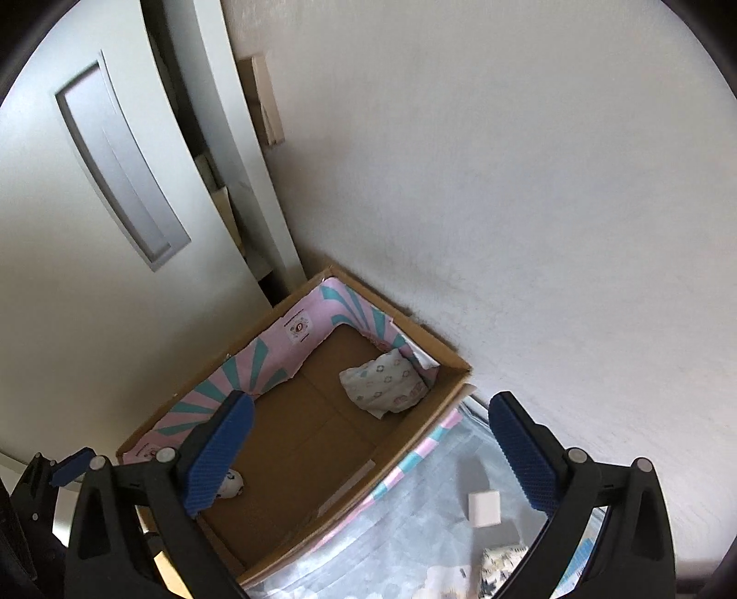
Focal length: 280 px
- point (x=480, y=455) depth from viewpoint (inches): 10.1
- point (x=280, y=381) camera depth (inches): 12.2
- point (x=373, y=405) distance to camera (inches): 11.0
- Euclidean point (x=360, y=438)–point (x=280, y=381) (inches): 4.4
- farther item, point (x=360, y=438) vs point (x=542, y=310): point (x=360, y=438)
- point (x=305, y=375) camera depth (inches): 12.6
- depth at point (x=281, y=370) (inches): 11.9
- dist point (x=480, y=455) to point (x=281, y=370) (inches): 9.3
